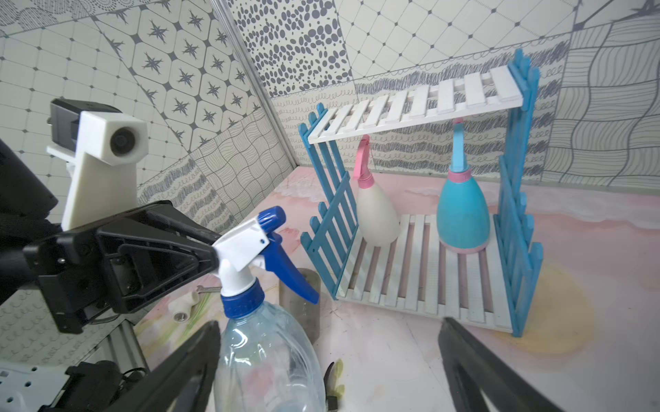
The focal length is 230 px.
Question: Please give the horizontal and the vertical move that line up the jaws with the light-blue bottle seen at (269, 376). [inches] No need to be exact. Positive means left and up.
Answer: (2, -4)

